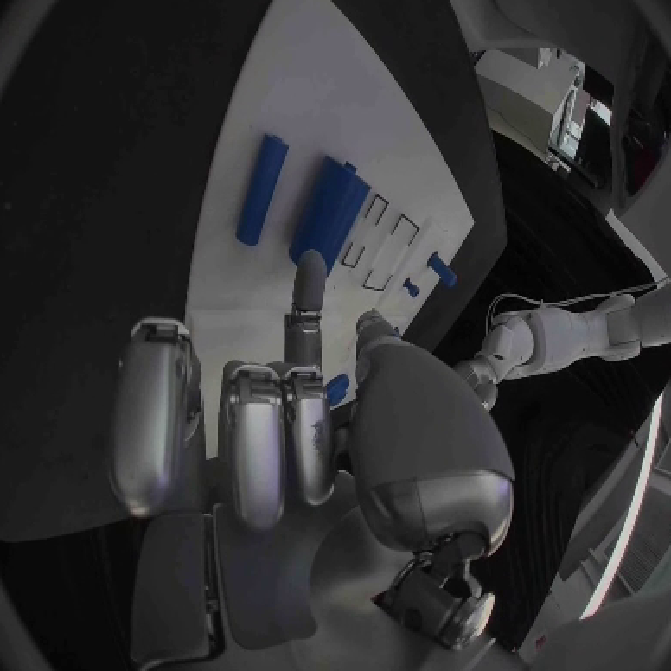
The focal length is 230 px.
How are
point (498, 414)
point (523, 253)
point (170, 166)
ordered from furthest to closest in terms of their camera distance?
1. point (523, 253)
2. point (498, 414)
3. point (170, 166)

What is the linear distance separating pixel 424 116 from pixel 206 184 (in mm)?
178

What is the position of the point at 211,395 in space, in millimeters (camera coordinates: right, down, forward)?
(-109, 42, 185)

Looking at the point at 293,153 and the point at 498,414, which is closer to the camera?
the point at 293,153

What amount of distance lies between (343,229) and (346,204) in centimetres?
1.3

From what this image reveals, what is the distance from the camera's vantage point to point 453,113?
0.573ft

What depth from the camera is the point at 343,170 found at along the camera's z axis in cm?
12.4

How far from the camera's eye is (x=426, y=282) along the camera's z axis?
1.163 feet

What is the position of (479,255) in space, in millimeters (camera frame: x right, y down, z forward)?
(342, -153, 480)

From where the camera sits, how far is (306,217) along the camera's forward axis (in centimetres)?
14.1

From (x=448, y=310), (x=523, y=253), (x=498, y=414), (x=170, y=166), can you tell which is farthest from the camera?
(x=523, y=253)

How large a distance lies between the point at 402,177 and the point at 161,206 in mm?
187

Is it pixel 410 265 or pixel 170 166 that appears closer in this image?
pixel 170 166

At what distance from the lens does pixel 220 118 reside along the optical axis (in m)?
0.089

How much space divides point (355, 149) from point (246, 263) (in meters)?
0.100

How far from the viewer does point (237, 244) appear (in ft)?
0.449

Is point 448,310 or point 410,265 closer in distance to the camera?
point 410,265

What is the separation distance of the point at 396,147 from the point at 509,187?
4.901ft

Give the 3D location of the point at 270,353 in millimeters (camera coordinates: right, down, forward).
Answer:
(-58, 13, 205)

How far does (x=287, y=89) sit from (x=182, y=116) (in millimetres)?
55

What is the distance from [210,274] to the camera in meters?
0.136

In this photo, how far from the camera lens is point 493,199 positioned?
353mm

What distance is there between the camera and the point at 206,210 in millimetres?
111
